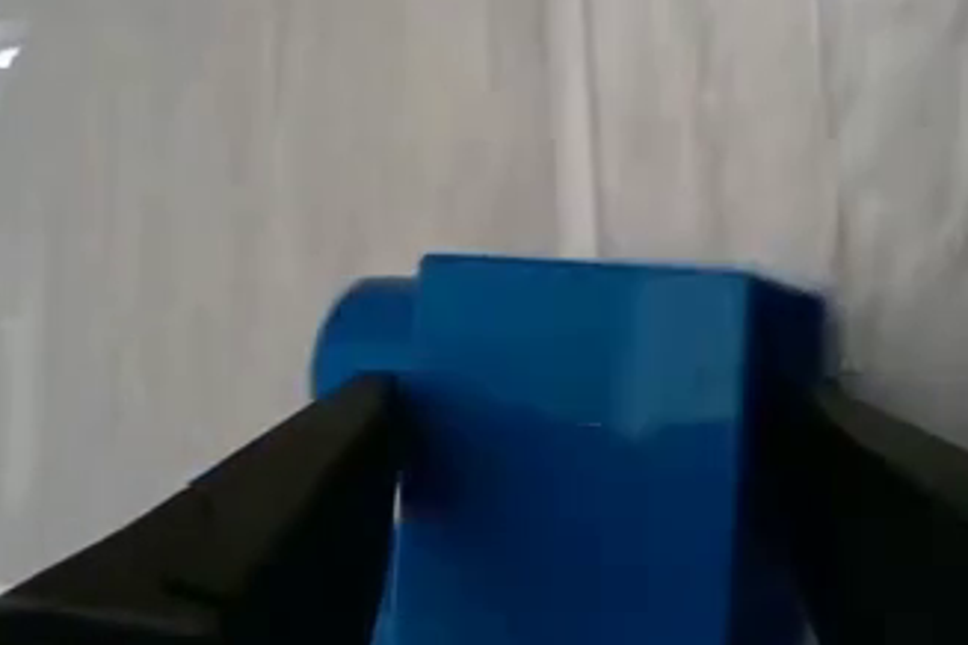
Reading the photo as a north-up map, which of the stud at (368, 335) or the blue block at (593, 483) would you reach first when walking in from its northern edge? the stud
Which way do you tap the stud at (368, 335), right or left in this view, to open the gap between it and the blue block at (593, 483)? left
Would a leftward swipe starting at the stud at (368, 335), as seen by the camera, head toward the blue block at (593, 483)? no
